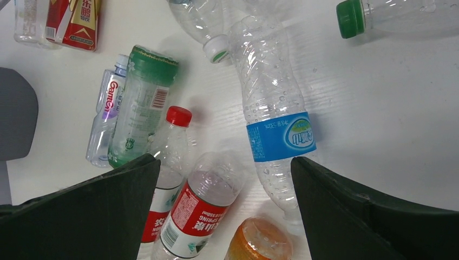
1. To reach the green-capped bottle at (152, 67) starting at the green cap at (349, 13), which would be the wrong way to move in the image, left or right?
right
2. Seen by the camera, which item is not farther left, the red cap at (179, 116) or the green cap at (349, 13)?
the green cap
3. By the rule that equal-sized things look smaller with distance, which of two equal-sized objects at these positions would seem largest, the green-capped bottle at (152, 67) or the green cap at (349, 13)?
the green cap
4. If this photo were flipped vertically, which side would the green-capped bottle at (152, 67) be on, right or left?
left
